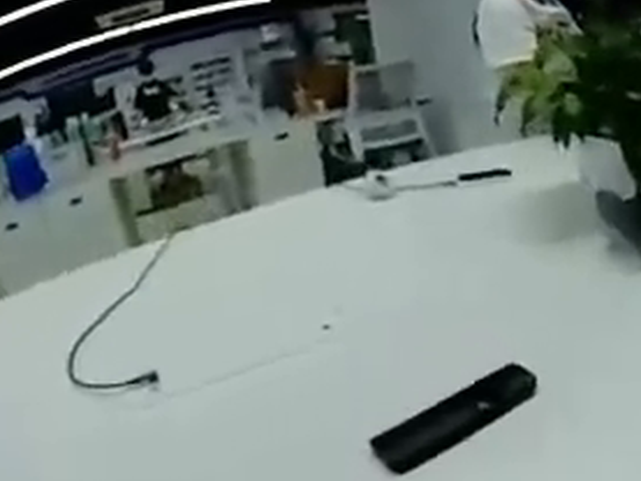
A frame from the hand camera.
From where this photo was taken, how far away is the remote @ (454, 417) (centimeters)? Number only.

35.5

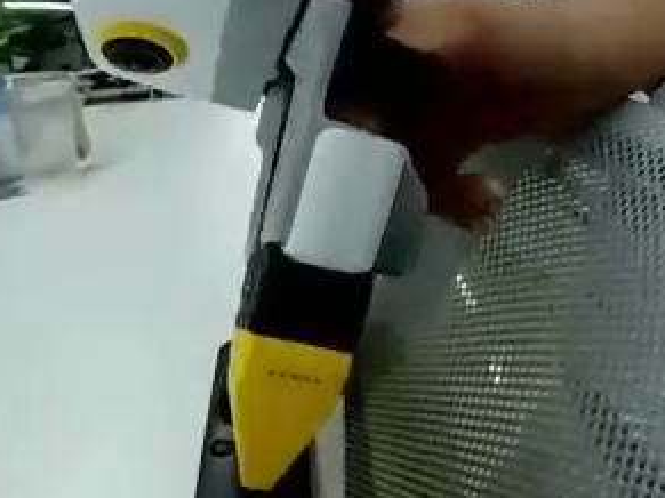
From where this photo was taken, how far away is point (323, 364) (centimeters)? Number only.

11.2

